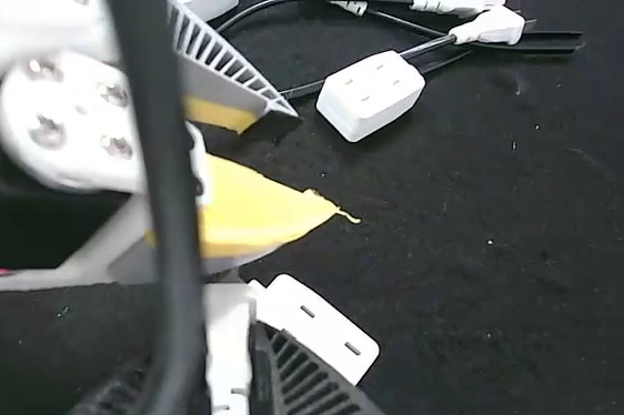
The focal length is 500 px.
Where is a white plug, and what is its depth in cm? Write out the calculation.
Location: (371, 93)
Edges: (326, 118), (415, 68)
Span in pixels = √((415 - 326)² + (118 - 68)²) = 102 px
True span ≈ 5.1 cm
Distance from the camera = focal length × true span / span in pixels = 500 × 5.1 / 102 = 25.0 cm
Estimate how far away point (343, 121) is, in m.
0.236
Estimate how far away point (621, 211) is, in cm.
24.5
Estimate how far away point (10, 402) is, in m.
0.181
